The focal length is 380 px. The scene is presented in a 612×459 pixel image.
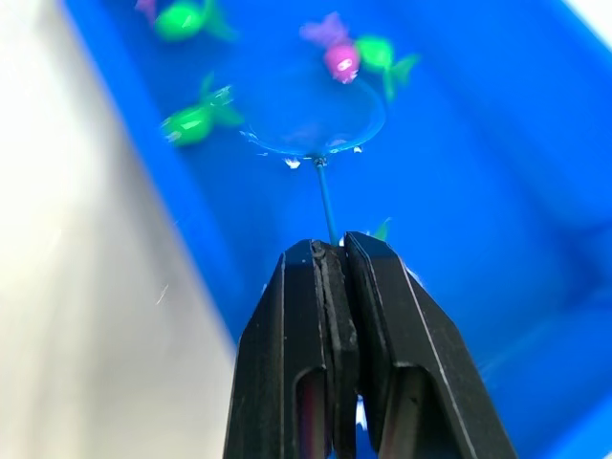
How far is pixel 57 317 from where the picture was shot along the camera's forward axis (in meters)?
0.16

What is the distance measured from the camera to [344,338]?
62 millimetres

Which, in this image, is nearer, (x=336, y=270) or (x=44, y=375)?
(x=336, y=270)

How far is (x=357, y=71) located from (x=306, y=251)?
0.15 metres

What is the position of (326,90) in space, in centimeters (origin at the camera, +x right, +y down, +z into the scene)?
(1.0, -7.0, 19.2)

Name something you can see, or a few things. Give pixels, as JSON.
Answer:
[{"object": "net", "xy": [313, 121]}]

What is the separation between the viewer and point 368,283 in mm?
69

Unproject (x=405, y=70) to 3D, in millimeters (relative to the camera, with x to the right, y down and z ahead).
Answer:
(55, -86, 206)

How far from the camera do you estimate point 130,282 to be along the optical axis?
0.17 metres

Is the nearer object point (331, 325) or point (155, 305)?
point (331, 325)

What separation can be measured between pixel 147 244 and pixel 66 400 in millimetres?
70

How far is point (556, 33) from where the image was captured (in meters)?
0.17

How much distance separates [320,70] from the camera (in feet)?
0.64

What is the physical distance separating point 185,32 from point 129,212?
92 millimetres

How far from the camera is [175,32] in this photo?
179 mm

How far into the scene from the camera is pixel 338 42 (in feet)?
0.64

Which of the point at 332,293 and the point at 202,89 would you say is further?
the point at 202,89

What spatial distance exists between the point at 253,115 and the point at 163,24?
62mm
